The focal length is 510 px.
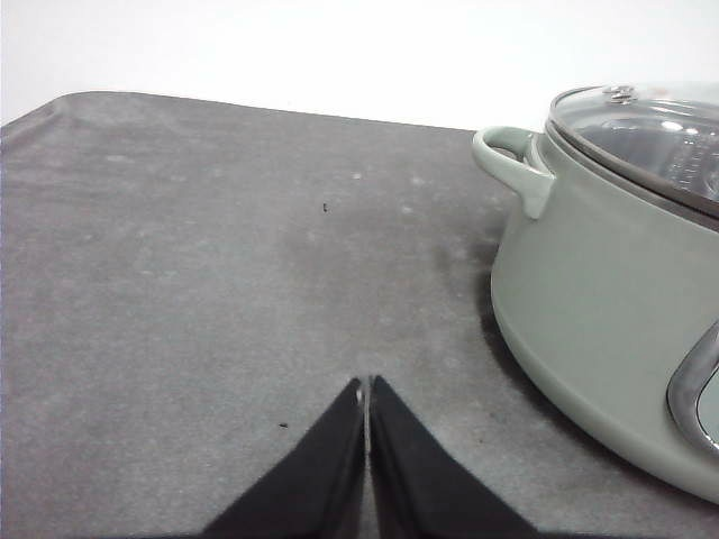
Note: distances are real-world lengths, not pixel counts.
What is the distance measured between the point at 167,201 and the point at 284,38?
0.324 m

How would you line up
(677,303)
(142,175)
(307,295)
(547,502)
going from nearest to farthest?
(677,303) → (547,502) → (307,295) → (142,175)

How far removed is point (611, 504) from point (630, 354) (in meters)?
0.076

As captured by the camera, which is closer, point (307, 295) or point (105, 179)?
point (307, 295)

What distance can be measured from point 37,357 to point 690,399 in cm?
31.4

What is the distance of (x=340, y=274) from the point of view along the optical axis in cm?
37.8

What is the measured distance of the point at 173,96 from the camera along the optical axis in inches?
27.24

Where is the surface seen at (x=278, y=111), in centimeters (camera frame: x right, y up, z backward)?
(-13.1, 21.4, -69.6)

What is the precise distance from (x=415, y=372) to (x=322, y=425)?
21.9cm

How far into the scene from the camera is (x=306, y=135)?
2.072ft

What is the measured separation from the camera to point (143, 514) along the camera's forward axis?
21.1cm

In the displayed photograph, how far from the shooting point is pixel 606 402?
9.25 inches

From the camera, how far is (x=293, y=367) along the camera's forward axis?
0.292 m

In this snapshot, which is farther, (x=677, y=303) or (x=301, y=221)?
(x=301, y=221)

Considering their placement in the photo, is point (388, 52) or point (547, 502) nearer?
point (547, 502)

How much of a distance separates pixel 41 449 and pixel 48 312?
4.11 inches

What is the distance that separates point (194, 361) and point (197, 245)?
128 millimetres

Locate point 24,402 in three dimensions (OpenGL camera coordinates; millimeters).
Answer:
(-171, -66, -251)

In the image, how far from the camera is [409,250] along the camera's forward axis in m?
0.420

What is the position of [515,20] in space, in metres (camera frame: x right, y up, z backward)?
(0.178, 0.313, -0.648)

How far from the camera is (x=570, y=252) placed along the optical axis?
0.241 metres

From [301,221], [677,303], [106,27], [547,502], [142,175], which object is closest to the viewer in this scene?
[677,303]

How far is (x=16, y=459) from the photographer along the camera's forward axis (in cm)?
22.4
